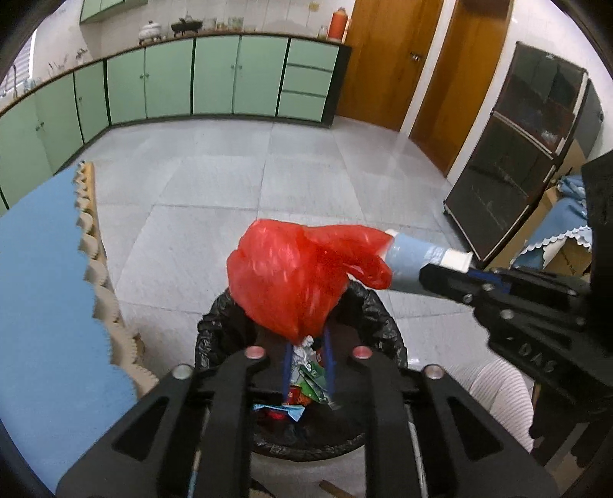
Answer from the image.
In this image, the depth of point column 254, row 236 is roughly 10.0 centimetres.
Point column 343, row 60 is at a depth of 136.0 centimetres.
The camera is separated from point column 300, row 181 by 120.2 centimetres.
In this image, the depth of point column 212, row 253 is roughly 80.0 centimetres.
In this photo, of point column 295, row 336 and point column 199, row 97, the one closer to the camera is point column 295, row 336.
Measured from the camera, point column 218, row 171 is 114.4 centimetres away.
